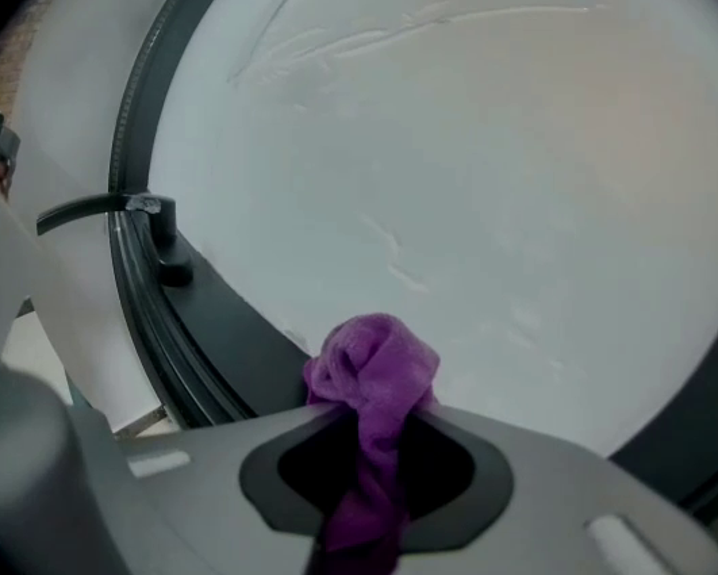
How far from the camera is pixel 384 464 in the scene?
7.7 centimetres

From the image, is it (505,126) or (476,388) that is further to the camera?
(476,388)

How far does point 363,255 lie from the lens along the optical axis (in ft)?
0.43

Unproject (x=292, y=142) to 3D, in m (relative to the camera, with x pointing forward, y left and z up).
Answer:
(0.141, 0.054, 0.113)

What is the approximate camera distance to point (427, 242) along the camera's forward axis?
0.359 feet

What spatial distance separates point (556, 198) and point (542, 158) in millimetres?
21

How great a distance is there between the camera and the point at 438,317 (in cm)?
11.1

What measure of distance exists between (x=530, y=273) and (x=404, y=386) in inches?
3.38

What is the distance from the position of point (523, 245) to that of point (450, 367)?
0.263 ft

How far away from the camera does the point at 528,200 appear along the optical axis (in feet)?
0.26

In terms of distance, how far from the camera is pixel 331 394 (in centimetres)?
9.0

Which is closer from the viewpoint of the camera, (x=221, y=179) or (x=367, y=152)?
(x=367, y=152)

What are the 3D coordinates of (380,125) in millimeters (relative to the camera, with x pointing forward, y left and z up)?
(107, -11, 100)

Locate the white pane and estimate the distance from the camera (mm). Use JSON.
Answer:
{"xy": [488, 157], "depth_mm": 83}

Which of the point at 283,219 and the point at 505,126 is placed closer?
the point at 505,126

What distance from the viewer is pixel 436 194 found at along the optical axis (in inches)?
3.99

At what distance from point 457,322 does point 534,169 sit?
9.2cm

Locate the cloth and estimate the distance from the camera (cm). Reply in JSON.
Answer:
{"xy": [373, 374], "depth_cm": 8.3}

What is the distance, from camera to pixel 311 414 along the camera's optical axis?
78mm

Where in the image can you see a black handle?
(150, 214)
